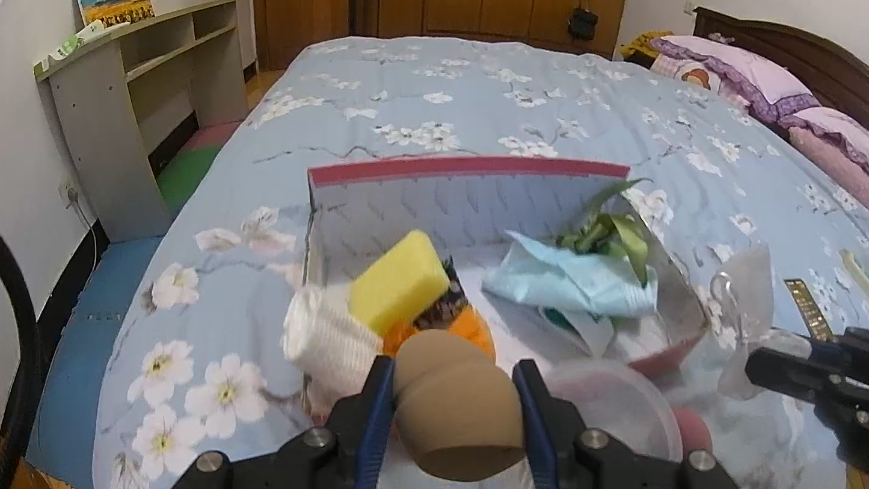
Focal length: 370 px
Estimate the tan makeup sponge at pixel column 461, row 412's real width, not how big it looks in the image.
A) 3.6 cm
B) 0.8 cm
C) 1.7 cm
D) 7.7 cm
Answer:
A
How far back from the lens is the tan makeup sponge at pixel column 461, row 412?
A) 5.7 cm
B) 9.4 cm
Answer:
B
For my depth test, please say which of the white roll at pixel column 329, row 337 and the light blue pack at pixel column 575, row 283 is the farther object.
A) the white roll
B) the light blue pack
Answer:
B
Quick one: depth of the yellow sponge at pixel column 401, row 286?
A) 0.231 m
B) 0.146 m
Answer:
A
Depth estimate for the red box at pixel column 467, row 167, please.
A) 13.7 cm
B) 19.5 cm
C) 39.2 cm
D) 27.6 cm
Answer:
D
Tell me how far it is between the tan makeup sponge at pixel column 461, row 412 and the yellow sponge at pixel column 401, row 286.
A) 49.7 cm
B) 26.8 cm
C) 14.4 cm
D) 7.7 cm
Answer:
C
